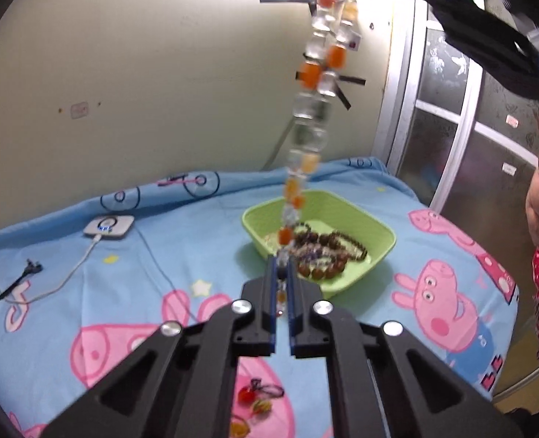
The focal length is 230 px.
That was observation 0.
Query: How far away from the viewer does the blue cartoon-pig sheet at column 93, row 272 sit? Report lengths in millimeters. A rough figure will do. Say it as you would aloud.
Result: Two hundred forty-three millimetres
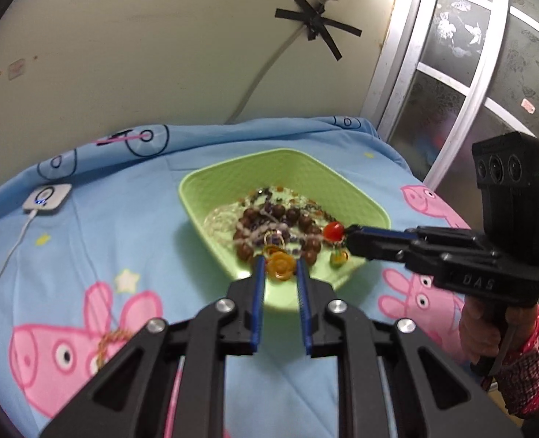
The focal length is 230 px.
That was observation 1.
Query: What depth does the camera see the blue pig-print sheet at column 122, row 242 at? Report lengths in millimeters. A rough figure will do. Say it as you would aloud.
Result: Two hundred two millimetres
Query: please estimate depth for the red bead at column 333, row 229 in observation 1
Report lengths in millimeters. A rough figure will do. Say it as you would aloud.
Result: One hundred fifty-five millimetres
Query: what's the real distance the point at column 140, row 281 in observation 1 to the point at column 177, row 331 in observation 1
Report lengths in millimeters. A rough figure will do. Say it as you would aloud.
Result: One hundred thirty-eight millimetres
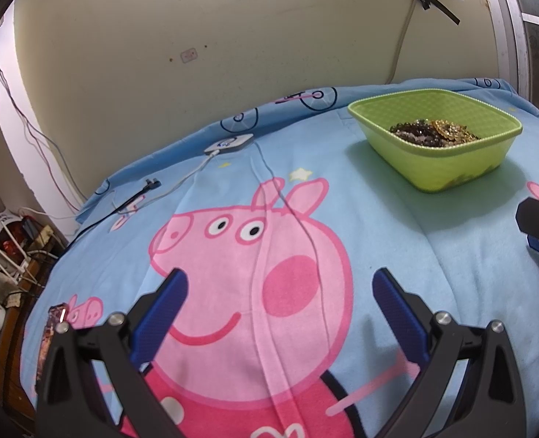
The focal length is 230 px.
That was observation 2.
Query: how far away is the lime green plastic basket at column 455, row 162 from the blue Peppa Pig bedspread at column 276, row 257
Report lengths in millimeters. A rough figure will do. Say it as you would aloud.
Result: One hundred sixty-two millimetres
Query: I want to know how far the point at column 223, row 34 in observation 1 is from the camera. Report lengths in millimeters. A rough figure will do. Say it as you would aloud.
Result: Two hundred fifty millimetres
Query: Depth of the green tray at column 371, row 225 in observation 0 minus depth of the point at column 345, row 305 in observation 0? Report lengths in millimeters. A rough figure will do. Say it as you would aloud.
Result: Sixty-eight millimetres
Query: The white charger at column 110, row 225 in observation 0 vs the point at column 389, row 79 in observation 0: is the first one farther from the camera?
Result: Nope
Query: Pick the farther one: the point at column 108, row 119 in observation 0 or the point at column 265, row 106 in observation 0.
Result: The point at column 265, row 106 in observation 0
